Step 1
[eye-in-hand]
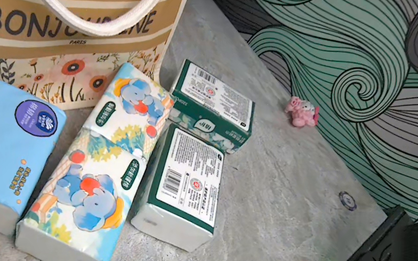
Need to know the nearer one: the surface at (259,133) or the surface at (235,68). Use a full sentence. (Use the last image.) Between the surface at (259,133) and the surface at (235,68), the lens is nearest to the surface at (259,133).
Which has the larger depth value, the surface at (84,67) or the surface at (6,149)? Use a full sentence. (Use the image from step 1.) Out of the surface at (84,67) and the surface at (6,149), the one further from the camera is the surface at (84,67).
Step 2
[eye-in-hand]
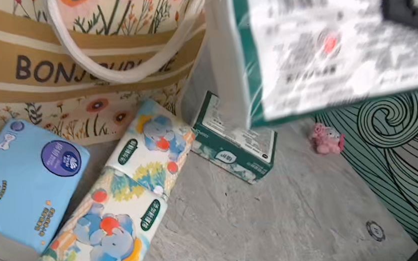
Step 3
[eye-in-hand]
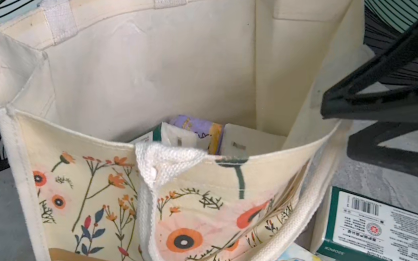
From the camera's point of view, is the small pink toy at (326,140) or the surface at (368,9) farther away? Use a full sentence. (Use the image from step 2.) Comparing how far the surface at (368,9) and the small pink toy at (326,140) are from the camera, the farther is the small pink toy at (326,140).
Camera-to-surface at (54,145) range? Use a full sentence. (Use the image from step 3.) The surface at (54,145) lies at roughly 186 mm from the camera.
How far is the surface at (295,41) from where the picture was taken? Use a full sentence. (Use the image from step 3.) In camera coordinates, the surface at (295,41) has a depth of 376 mm.
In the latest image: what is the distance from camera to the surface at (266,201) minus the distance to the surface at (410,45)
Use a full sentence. The surface at (266,201) is more remote from the camera than the surface at (410,45) by 32 mm.
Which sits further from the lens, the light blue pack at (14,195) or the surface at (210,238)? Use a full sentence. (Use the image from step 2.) For the surface at (210,238) versus the light blue pack at (14,195), the deeper object is the surface at (210,238).
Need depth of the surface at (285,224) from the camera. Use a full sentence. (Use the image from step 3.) The camera is separated from the surface at (285,224) by 261 mm.
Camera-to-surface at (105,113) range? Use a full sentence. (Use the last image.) From the look of it, the surface at (105,113) is 412 mm from the camera.
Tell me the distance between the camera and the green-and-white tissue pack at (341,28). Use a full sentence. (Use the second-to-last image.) The distance from the camera to the green-and-white tissue pack at (341,28) is 253 mm.
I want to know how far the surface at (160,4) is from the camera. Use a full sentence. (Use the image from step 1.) Looking through the camera, the surface at (160,4) is about 449 mm away.
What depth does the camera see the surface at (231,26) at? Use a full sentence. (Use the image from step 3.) Seen from the camera, the surface at (231,26) lies at a depth of 411 mm.
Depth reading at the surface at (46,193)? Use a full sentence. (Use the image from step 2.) The surface at (46,193) appears at a camera distance of 323 mm.
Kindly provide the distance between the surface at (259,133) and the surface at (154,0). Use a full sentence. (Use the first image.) Between the surface at (259,133) and the surface at (154,0), the distance is 346 mm.
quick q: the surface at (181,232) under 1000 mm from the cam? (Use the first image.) Yes
